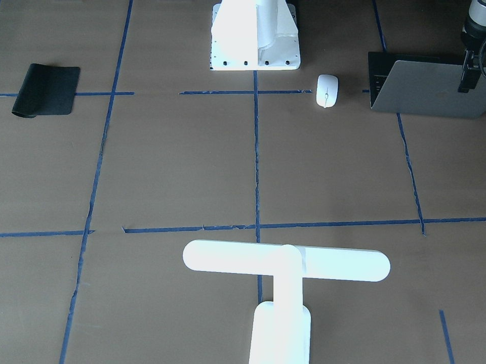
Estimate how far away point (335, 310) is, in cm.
76.5
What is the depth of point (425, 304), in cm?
77.7
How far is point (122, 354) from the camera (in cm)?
71.4
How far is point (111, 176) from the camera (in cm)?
87.6
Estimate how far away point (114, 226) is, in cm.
81.7
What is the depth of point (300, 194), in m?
0.877
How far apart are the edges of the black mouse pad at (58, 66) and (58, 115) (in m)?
0.161
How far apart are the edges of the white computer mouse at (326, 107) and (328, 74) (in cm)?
10.9
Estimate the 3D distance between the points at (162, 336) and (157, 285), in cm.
10.7
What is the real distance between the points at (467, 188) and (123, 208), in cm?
86.0
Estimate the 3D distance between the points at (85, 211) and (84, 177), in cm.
9.4
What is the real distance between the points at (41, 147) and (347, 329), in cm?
86.9
